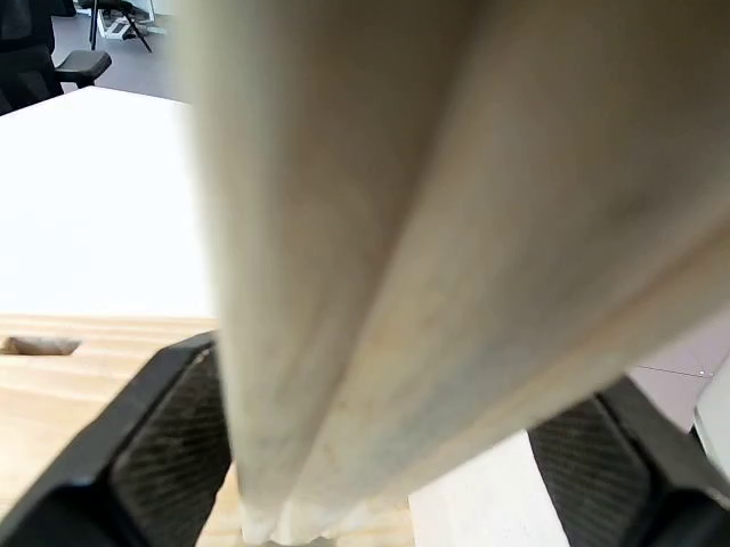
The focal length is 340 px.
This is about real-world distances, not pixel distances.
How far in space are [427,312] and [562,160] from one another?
3.8 cm

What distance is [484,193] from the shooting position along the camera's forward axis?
0.068 meters

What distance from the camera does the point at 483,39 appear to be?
69mm

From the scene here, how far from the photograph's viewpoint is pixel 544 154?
0.214 ft

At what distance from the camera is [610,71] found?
0.212ft

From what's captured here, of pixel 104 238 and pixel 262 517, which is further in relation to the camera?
pixel 104 238

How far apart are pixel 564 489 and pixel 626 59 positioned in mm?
82

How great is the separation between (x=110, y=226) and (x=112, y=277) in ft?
0.238

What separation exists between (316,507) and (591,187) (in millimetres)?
85

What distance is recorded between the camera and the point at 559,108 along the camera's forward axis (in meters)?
0.065

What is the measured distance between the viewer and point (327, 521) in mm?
78

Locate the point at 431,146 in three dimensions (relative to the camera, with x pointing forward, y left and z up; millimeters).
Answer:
(74, -12, 33)

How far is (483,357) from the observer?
0.066m

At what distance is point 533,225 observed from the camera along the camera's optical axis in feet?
0.216

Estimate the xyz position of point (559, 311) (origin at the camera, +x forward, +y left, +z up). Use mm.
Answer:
(68, -36, -2)

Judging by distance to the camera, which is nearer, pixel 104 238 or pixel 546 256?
pixel 546 256

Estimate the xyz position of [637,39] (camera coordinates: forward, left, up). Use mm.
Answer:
(64, -48, 49)

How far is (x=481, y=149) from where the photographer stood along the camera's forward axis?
2.71 inches

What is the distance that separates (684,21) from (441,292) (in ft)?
0.224
